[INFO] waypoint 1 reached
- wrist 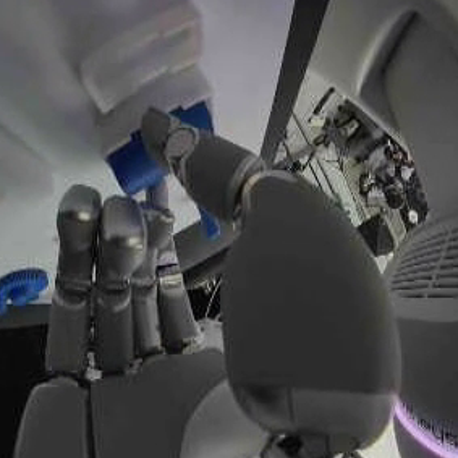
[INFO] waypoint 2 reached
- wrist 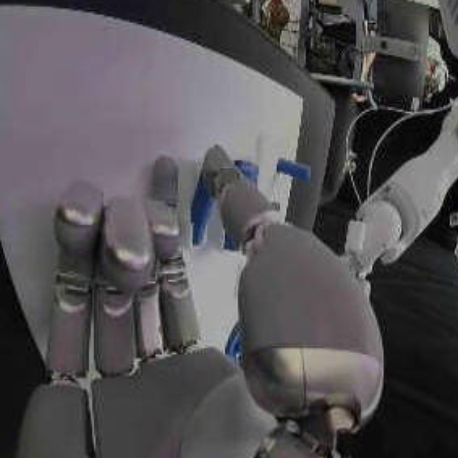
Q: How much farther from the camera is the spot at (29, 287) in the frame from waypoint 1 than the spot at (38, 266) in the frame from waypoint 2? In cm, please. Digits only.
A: 9.3
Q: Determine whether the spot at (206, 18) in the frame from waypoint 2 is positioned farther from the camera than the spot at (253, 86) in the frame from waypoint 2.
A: No
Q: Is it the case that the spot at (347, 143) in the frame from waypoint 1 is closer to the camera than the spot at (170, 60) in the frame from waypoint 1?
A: No
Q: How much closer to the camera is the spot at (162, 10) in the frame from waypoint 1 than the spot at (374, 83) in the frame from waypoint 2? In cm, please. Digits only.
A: 93.7
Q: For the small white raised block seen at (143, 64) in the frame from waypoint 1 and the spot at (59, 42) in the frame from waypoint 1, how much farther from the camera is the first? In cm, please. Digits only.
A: 2.7
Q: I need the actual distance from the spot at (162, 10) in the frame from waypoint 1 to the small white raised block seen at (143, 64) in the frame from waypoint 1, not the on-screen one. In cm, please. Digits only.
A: 2.2
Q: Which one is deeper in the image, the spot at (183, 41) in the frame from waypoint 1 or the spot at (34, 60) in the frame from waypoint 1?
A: spot at (183, 41) in the frame from waypoint 1
